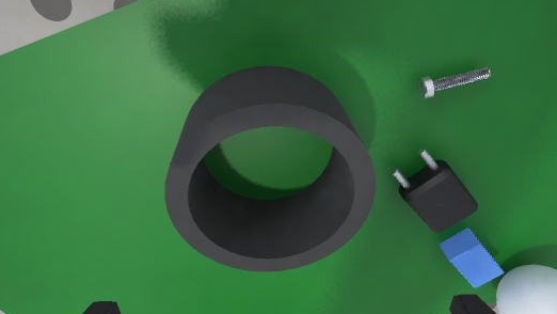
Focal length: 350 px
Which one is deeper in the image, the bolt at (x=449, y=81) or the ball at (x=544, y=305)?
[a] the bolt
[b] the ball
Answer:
b
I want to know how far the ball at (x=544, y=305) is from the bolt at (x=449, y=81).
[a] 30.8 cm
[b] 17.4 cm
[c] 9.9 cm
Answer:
b
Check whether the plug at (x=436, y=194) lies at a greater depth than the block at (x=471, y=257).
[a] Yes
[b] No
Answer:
b
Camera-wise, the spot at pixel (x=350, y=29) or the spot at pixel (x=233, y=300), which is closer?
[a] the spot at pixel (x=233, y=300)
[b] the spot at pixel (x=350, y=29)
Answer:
b
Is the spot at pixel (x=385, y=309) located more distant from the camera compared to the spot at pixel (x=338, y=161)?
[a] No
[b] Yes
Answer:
b
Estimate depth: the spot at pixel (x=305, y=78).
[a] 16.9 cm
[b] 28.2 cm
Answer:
a
